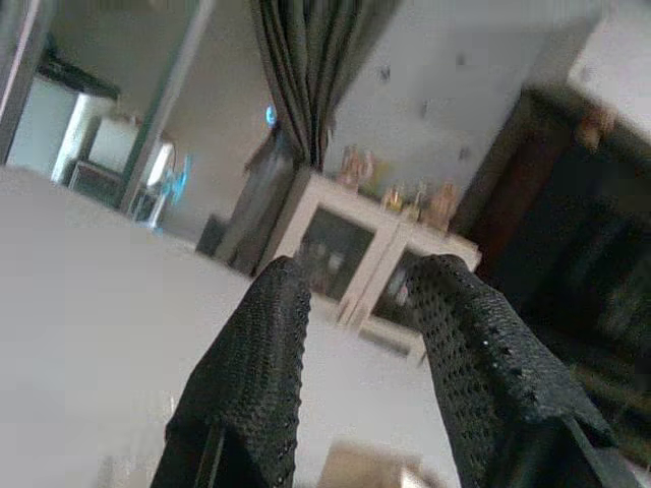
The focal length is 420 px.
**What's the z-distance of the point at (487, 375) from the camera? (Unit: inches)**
2.5 in.

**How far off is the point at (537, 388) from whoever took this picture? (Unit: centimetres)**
5.9 cm.

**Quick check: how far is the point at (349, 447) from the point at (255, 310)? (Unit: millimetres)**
282 mm.

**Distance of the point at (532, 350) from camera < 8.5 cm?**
Yes.

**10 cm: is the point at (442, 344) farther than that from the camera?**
No.

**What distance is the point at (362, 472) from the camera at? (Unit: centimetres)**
30.6 cm.

